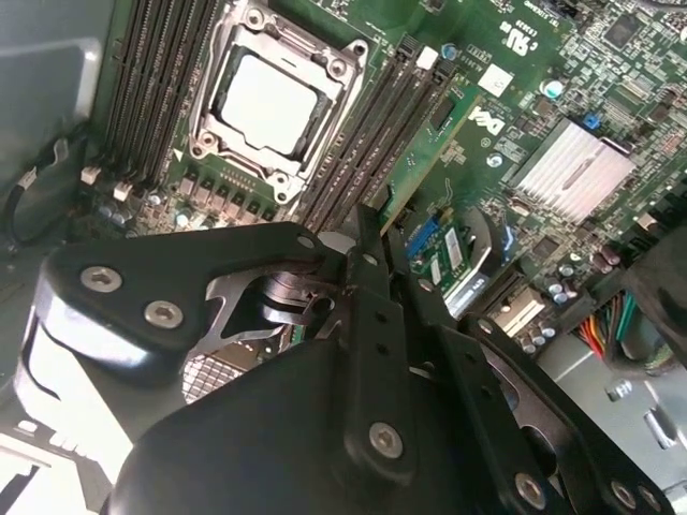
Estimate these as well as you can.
Q1. what is distance of the socket at (267, 102) to the camera
A1. 22.3 centimetres

Q2. Report the depth value at point (570, 275).
A2. 26.7 centimetres

Q3. Depth reading at point (643, 395)?
A3. 21.9 centimetres

